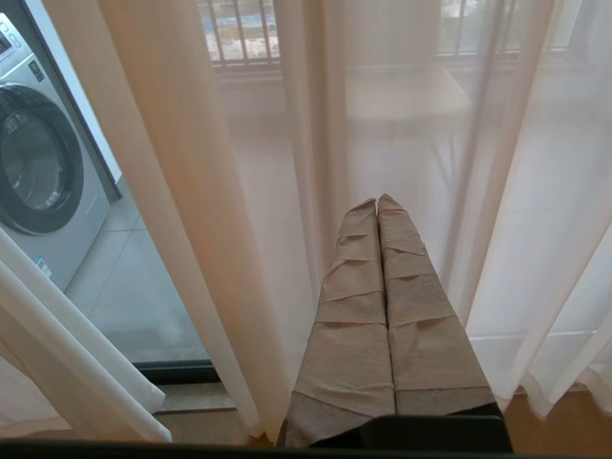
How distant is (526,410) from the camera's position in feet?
3.605

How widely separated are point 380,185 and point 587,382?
986 millimetres

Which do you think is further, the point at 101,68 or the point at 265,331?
the point at 265,331

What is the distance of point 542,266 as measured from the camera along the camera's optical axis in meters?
0.697

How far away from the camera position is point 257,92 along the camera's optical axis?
0.459m

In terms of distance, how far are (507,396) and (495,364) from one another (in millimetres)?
105

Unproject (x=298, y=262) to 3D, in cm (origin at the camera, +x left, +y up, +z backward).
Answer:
(1.1, -5.3, -65.3)

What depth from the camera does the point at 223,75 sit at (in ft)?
1.467

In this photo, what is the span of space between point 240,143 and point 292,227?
0.154 m

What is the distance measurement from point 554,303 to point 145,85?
0.720m

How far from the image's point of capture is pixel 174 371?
1.280 meters

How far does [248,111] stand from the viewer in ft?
1.556

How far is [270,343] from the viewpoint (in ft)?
2.511

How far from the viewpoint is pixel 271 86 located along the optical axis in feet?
1.490

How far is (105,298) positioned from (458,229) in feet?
4.514

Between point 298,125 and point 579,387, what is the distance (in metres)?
1.184

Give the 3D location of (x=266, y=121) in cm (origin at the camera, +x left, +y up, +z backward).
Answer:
(4.4, 12.5, -48.2)

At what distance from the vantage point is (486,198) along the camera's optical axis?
527 millimetres

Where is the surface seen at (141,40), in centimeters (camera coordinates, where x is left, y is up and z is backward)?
(16.2, 18.8, -42.2)
